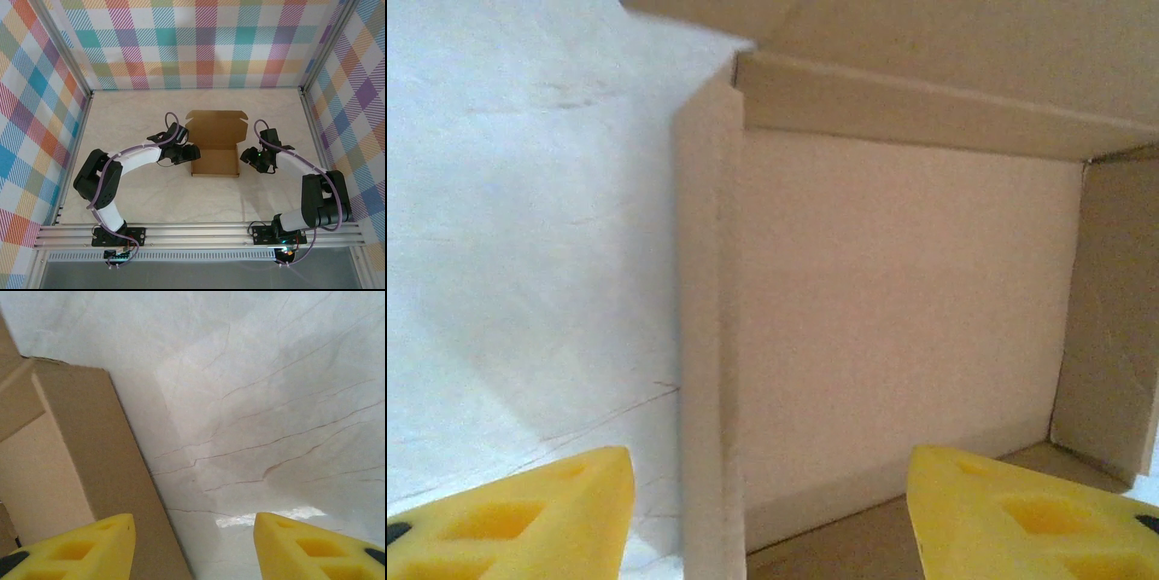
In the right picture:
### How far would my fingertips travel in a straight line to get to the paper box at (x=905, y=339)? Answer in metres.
The gap is 0.098 m.

